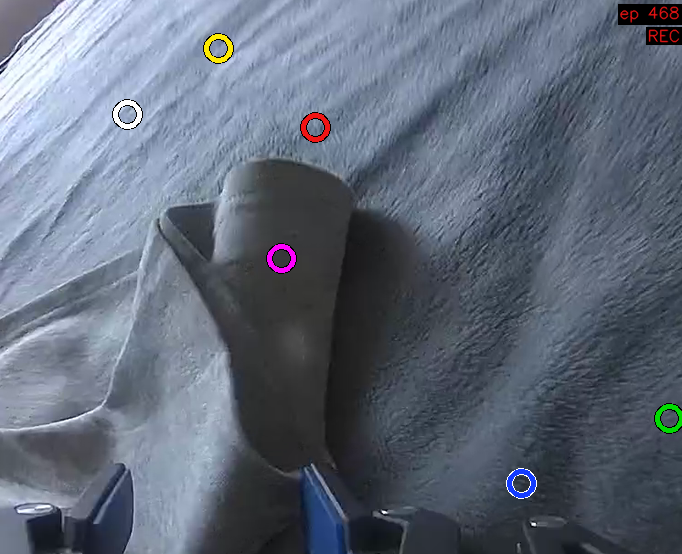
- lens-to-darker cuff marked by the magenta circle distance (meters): 0.230
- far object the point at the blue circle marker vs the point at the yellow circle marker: point at the yellow circle marker
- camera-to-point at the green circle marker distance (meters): 0.142
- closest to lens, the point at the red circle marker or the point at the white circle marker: point at the red circle marker
